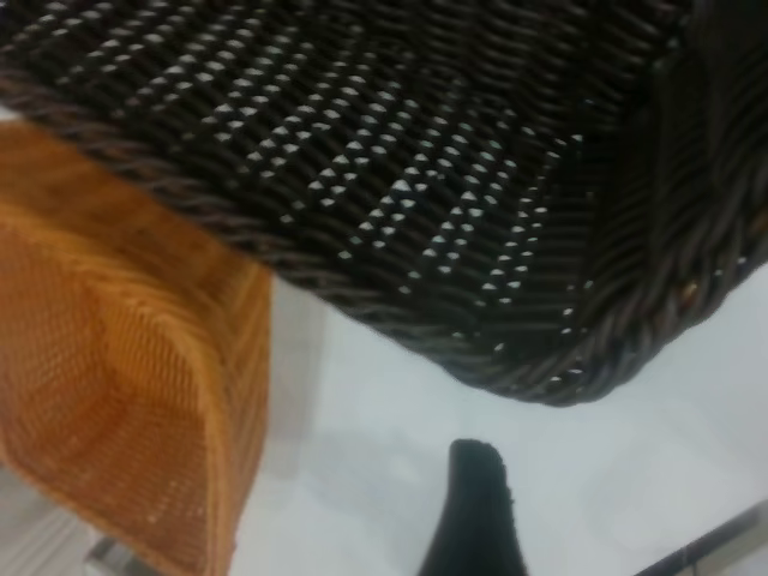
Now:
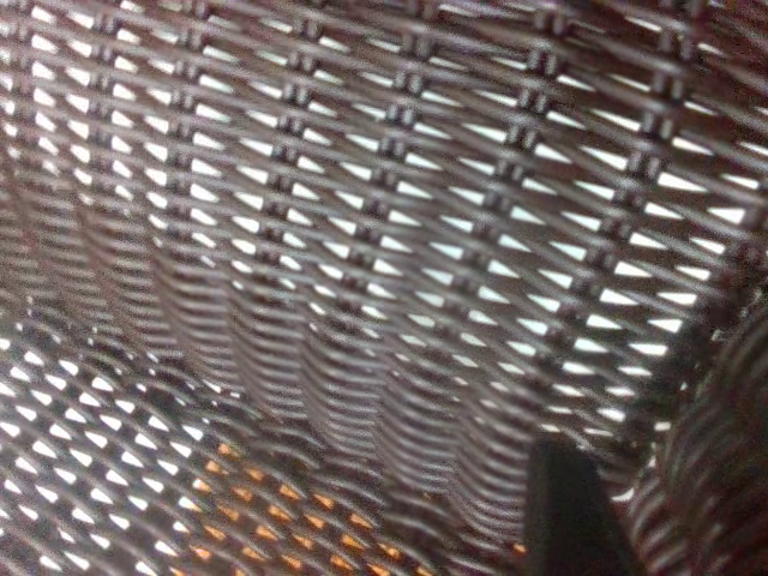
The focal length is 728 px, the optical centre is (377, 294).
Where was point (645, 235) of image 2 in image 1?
out of view
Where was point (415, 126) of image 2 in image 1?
out of view
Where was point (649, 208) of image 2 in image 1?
out of view
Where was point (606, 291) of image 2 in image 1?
out of view
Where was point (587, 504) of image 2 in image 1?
on the gripper
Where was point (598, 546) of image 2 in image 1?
on the gripper
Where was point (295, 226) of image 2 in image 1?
out of view
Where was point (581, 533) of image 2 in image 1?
on the gripper
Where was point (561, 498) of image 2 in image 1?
on the gripper
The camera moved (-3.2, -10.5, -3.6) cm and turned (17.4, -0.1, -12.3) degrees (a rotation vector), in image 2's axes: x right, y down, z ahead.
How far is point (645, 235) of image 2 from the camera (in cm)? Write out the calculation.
Match in image 1: out of view, so can't triangulate
Depth ≈ 14.1 cm
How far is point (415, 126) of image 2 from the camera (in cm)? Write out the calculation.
Match in image 1: out of view, so can't triangulate
Depth ≈ 15.0 cm
